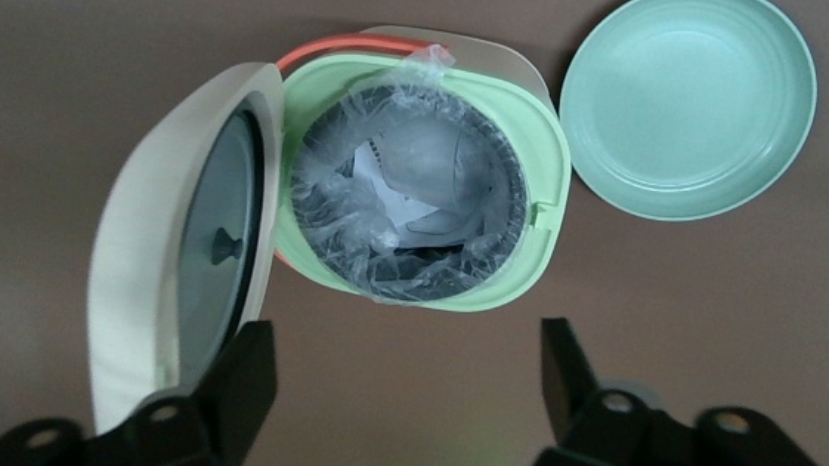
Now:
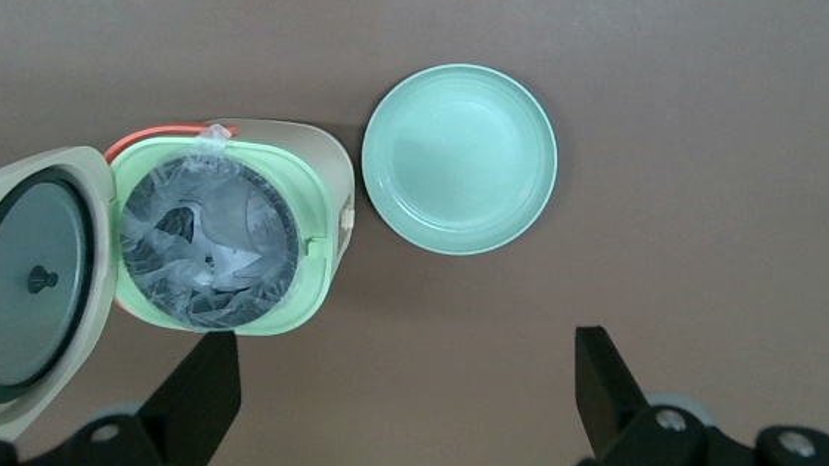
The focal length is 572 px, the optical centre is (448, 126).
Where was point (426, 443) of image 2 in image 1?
hidden
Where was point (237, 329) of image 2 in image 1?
[428, 303]
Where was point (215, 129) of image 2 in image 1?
[433, 51]
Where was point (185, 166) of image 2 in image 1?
[394, 99]
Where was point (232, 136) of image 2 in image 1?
[455, 63]
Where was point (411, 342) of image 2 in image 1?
[571, 304]
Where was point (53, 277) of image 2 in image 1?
[227, 234]
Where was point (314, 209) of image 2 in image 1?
[544, 168]
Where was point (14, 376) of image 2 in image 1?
[187, 360]
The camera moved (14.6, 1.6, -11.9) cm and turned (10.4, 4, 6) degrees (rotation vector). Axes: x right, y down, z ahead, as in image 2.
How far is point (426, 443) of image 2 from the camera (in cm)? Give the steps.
Match in image 1: hidden, so can't triangulate
Depth ≈ 66.1 cm
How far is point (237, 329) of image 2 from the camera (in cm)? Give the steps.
Match in image 1: (428, 303)
Lens distortion: small
With the camera's turn undone = (428, 303) rotated by (-10.4, -4, -6) degrees = (411, 429)
Shift in x = 411 - 237 = 174 px
Pixels from centre = 411 - 448 = -37 px
Depth = (focal length * move right - pixels from centre * move ahead) / shift = (572 * 14.6 - (-37) * (-11.9)) / 174 = (8351.2 - 440.3) / 174 = 7910.9 / 174 = 45.5 cm
